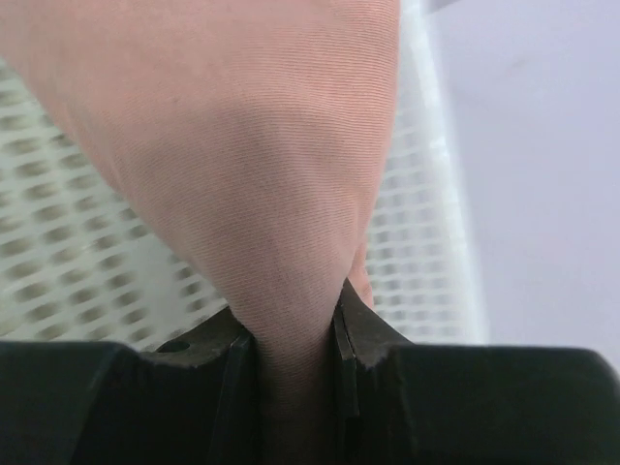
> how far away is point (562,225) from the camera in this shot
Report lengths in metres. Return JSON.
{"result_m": 0.260}
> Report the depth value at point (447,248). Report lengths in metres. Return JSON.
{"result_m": 0.299}
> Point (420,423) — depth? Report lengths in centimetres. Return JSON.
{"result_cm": 2.9}
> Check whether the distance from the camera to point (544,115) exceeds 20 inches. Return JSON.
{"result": false}
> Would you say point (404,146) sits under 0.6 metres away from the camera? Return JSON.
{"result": true}
